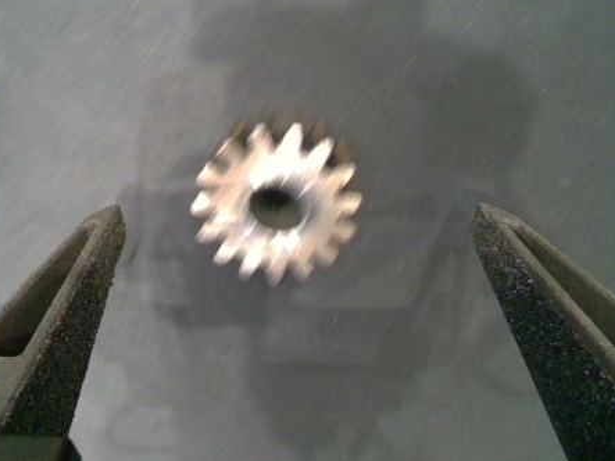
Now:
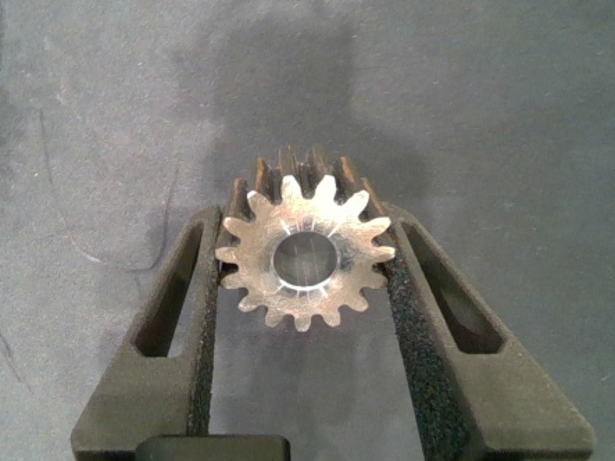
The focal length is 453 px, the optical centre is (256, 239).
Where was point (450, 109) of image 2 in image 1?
[492, 50]
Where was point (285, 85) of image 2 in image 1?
[272, 30]
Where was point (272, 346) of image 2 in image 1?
[276, 339]
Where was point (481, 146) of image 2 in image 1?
[532, 98]
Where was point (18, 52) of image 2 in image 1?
out of view
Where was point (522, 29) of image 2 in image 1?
out of view
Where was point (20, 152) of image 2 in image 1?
out of view
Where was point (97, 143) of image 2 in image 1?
[52, 117]
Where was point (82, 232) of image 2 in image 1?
[50, 220]
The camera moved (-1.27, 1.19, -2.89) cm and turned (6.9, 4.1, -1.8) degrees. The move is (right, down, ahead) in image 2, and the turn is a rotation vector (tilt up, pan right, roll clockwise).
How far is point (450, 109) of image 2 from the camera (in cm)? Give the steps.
Same point in image 1: (492, 50)
Lens distortion: small
Without the rotation = (492, 50) rotated by (-6.9, -4.1, 1.8) degrees = (448, 123)
Disparity in y = 123 − 109 = 14 px
Pixels from centre = 123 − 239 = -116 px
Depth = (focal length × move down − pixels from centre × move ahead) / disparity = (453 × 1.19 − (-116) × (-2.89)) / 14 = (539.07 − 335.24) / 14 = 203.83 / 14 = 14.6 cm
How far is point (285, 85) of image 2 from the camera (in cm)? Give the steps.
Same point in image 1: (272, 30)
Lens distortion: small
Without the rotation = (272, 30) rotated by (-6.9, -4.1, 1.8) degrees = (245, 93)
Disparity in x = 245 − 285 = -40 px
Pixels from centre = 245 − 256 = -11 px
Depth = (focal length × move right − pixels from centre × move ahead) / disparity = (453 × (-1.27) − (-11) × (-2.89)) / (-40) = (-575.31 − 31.79) / (-40) = -607.1 / (-40) = 15.2 cm
